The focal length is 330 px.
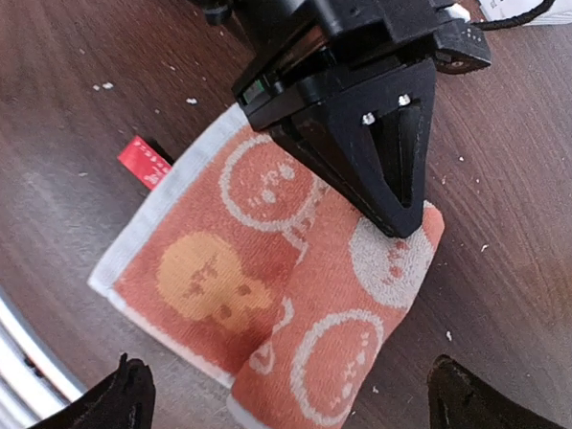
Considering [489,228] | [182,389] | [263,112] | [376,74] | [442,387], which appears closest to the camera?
[442,387]

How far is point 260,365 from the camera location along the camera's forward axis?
0.12 m

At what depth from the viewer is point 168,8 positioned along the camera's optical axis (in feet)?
0.54

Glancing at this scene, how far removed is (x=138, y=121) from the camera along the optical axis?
15.8 cm

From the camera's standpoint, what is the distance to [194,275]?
5.75 inches

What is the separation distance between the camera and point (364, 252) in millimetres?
139

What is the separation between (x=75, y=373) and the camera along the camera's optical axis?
0.465 ft

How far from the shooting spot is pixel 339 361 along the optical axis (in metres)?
0.12

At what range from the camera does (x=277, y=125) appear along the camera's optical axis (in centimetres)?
13.3

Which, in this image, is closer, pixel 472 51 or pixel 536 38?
pixel 472 51

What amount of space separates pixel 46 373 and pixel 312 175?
190mm

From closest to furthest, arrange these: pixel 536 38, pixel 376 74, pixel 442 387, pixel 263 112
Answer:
1. pixel 442 387
2. pixel 376 74
3. pixel 263 112
4. pixel 536 38

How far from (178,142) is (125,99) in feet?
0.13

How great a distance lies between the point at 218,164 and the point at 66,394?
0.16 meters

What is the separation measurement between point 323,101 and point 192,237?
0.09 meters

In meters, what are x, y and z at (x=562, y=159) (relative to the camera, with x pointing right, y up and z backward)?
(0.282, 0.054, -0.244)

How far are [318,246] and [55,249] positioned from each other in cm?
13.8

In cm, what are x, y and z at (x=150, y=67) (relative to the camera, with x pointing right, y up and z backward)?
(-7.7, 8.3, -16.0)

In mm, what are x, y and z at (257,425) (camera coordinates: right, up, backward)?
(-11, -84, -111)

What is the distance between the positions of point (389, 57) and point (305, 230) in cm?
8.8

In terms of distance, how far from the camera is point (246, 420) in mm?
115

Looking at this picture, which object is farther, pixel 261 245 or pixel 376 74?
pixel 261 245

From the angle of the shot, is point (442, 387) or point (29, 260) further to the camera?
point (29, 260)
